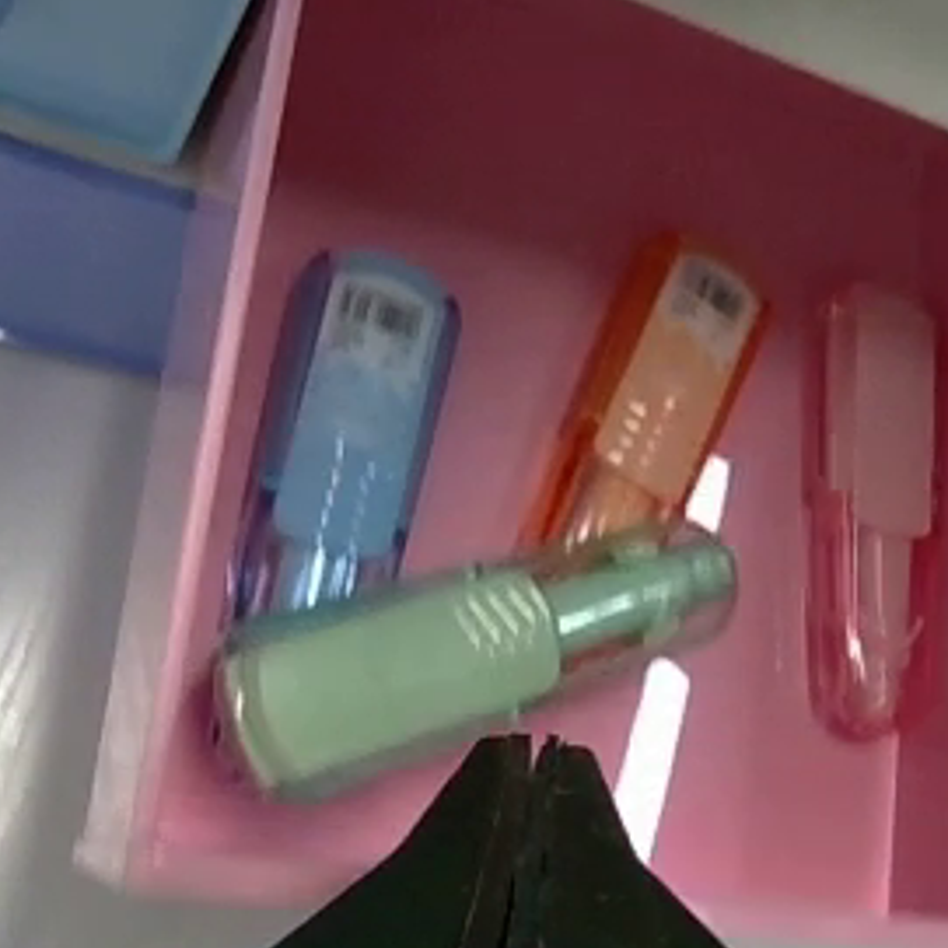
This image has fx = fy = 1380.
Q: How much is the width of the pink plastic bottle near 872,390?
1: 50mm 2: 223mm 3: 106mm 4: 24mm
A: 4
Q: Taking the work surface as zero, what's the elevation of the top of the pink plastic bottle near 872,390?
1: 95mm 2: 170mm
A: 1
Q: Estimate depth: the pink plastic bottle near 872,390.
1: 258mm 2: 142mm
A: 1
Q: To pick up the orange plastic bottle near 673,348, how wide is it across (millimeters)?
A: 25mm
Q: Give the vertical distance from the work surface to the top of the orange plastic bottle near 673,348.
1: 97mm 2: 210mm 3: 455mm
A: 1
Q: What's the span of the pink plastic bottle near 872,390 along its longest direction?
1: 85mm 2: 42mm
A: 1
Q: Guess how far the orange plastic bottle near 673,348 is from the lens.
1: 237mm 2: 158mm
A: 1
